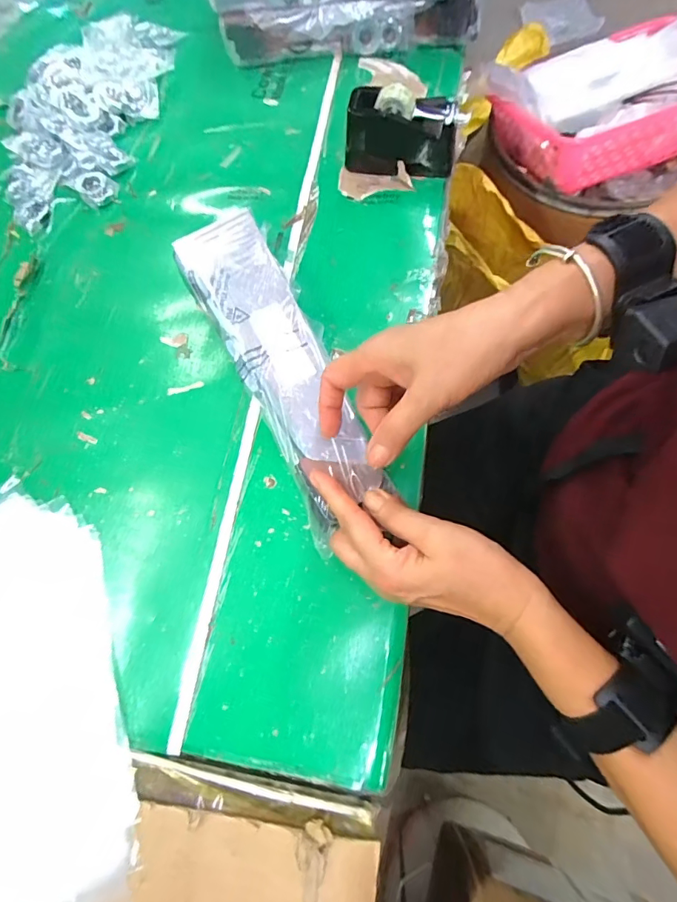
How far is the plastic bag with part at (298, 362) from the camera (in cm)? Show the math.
Edges: (176, 239), (329, 551)
Actual size: about 30.0 cm
Size in pixels = sqrt((329 - 176)^2 + (551 - 239)^2) = 347 px
Focal length: about 460 px
Depth = focal length * actual size / size in pixels = 460 * 30.0 / 347 = 39.8 cm
